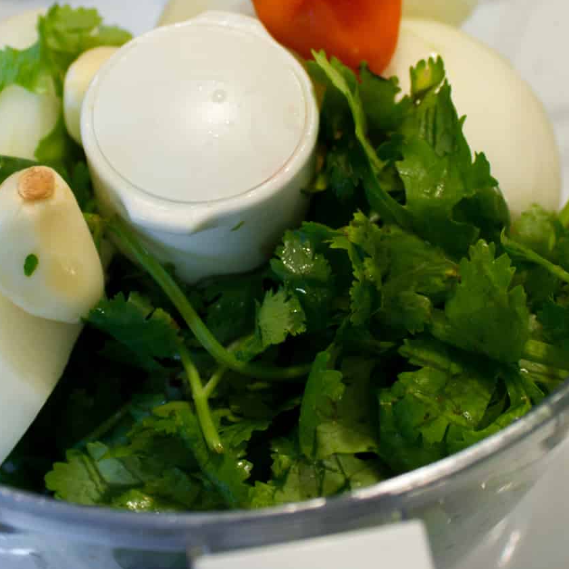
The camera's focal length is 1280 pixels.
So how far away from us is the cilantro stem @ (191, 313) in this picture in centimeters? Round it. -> 24
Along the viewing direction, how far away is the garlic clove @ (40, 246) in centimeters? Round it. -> 22
